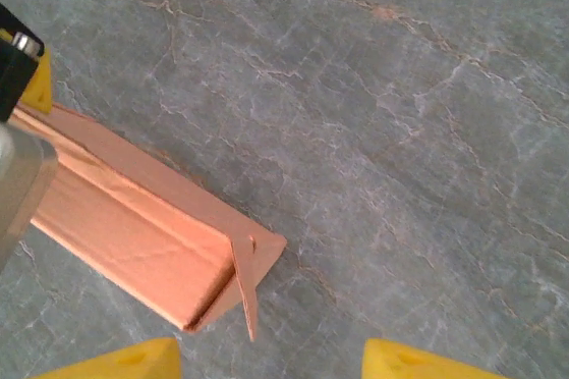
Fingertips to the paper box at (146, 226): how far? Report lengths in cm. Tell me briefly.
My estimate: 7.6 centimetres.
